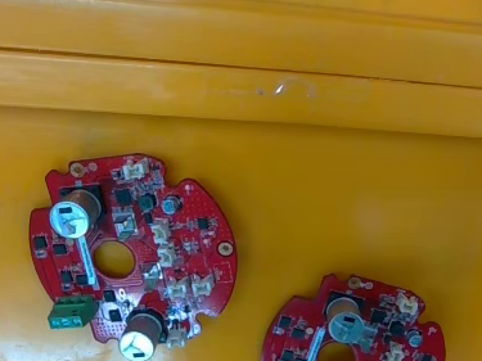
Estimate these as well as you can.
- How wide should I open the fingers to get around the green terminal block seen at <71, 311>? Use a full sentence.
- The physical width of the green terminal block seen at <71, 311> comes out to 0.020 metres.
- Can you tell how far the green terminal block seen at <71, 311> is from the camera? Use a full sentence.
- The green terminal block seen at <71, 311> has a depth from the camera of 0.220 metres.
